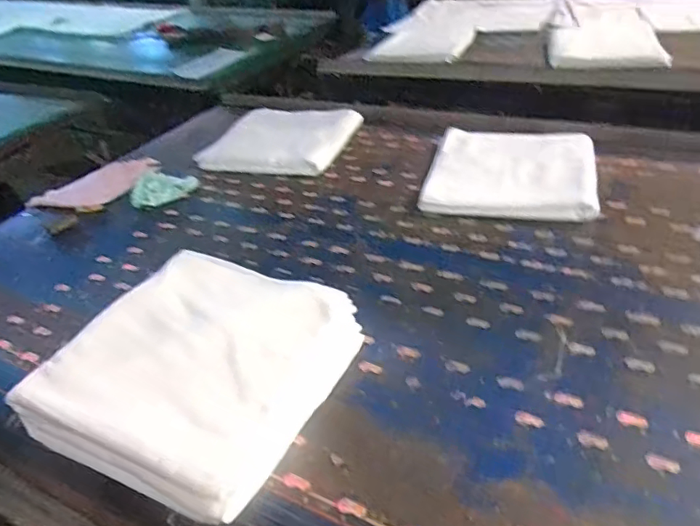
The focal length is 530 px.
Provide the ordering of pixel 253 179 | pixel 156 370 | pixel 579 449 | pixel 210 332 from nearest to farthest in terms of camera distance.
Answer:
pixel 579 449, pixel 156 370, pixel 210 332, pixel 253 179

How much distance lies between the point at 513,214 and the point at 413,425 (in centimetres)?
56.4

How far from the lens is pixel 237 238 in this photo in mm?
1171

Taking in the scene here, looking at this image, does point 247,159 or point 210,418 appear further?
point 247,159

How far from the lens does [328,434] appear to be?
706mm

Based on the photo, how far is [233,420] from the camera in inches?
27.41

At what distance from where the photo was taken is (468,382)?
75.5cm

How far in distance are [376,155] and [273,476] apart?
978 mm

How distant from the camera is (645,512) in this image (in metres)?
0.584

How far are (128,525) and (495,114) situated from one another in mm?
1923

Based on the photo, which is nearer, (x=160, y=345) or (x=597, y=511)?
(x=597, y=511)

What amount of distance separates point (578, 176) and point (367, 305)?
59.7cm

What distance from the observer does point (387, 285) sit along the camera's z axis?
3.138 feet

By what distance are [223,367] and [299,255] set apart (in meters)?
0.364

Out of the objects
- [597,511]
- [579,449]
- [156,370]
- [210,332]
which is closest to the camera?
[597,511]

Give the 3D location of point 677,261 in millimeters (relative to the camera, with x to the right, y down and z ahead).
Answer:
(569, -2, 926)

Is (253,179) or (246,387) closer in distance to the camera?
(246,387)

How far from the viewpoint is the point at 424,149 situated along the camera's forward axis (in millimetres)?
1413

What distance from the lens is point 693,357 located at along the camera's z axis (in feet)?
2.476

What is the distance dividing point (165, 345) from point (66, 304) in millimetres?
413

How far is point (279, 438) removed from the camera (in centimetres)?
70.2

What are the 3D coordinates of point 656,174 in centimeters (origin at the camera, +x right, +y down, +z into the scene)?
(69.2, -20.0, 120.3)

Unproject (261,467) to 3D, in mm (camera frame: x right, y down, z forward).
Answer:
(-111, 256, 665)
